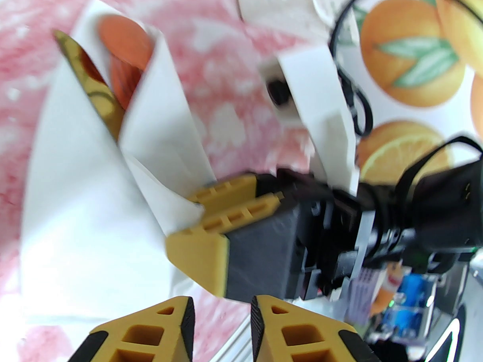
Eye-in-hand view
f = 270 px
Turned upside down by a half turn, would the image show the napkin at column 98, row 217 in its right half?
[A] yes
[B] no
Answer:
A
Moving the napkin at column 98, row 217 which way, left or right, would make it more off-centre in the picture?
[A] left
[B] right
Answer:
A
